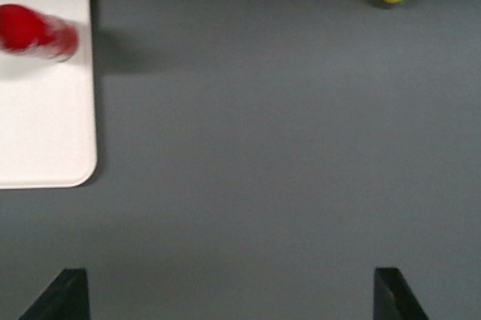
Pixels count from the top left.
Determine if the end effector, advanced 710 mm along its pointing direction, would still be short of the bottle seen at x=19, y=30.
no
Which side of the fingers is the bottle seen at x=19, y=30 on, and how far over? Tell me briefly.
From here, 218 mm to the left.
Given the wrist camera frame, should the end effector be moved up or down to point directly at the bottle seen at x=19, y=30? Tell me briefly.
Move up in the image.
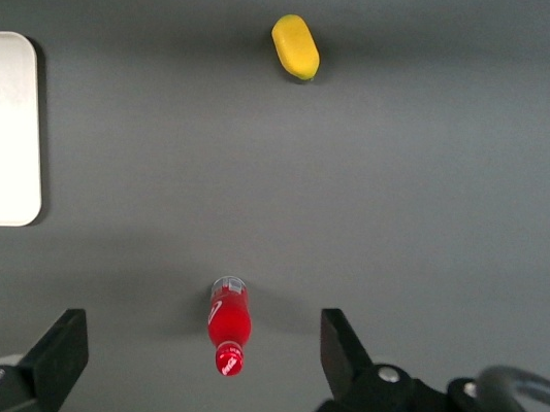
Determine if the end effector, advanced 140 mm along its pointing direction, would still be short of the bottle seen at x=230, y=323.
yes
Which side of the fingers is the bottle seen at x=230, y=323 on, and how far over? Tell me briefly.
From here, 15 mm to the right.
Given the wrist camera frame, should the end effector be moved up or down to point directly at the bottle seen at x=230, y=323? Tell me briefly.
Move down in the image.
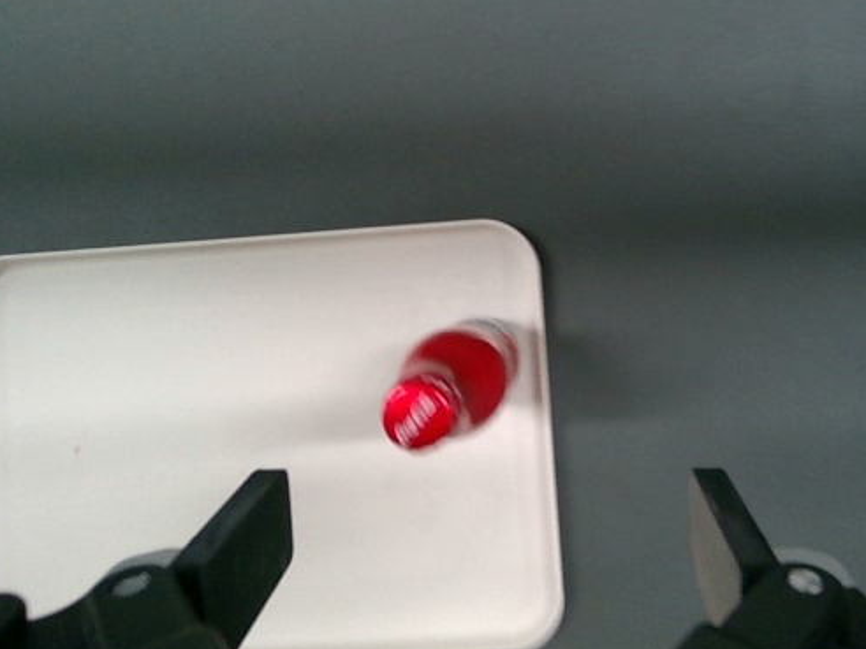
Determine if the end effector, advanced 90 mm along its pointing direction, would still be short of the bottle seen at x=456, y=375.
yes
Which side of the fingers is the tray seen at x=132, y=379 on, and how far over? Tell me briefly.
From here, 245 mm to the left.
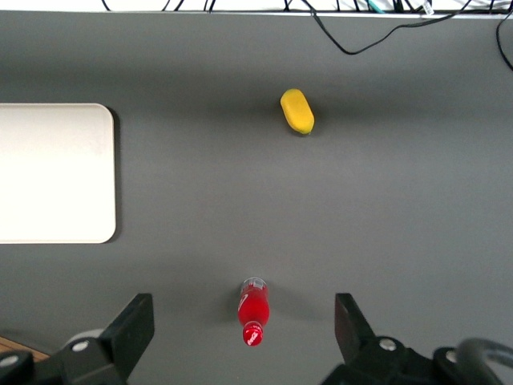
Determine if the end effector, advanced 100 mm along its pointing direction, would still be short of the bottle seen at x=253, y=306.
yes
